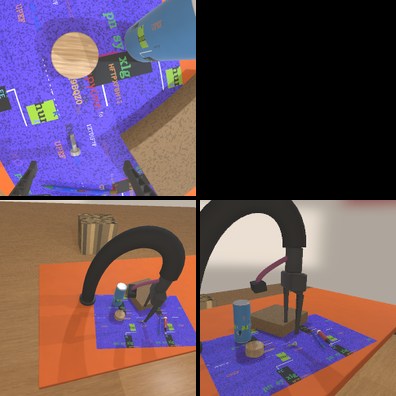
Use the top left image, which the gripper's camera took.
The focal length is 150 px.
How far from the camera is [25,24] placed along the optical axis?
0.16 metres

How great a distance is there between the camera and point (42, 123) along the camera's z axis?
0.19 m

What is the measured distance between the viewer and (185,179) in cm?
19.2

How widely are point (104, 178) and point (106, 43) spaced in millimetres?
209

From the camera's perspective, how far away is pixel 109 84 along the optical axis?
189mm

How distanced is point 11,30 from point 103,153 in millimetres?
222

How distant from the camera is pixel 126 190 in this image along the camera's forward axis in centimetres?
23.4

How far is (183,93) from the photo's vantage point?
0.616 ft

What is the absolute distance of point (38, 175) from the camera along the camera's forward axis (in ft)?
0.67

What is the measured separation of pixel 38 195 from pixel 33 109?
0.17 m

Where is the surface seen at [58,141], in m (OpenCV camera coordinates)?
(-0.055, 0.063, 0.196)

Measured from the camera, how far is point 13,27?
0.512 ft

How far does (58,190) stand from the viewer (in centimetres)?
20.4

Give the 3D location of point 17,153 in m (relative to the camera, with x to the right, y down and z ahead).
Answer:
(-0.122, 0.089, 0.191)

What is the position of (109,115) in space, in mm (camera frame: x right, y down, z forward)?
(15, 23, 198)

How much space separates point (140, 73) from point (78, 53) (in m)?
0.09
